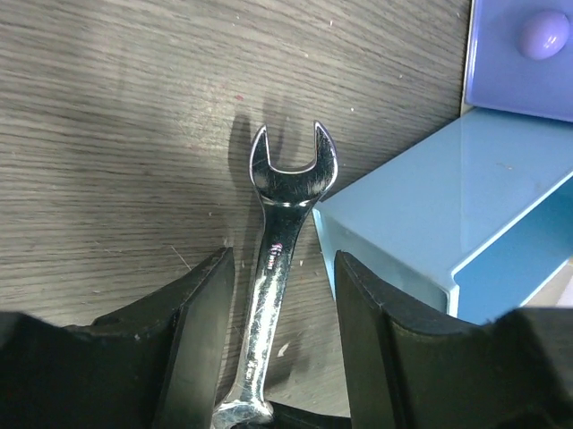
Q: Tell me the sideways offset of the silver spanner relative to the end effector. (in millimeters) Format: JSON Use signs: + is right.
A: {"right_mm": 3}
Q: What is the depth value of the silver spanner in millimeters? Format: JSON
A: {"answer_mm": 128}
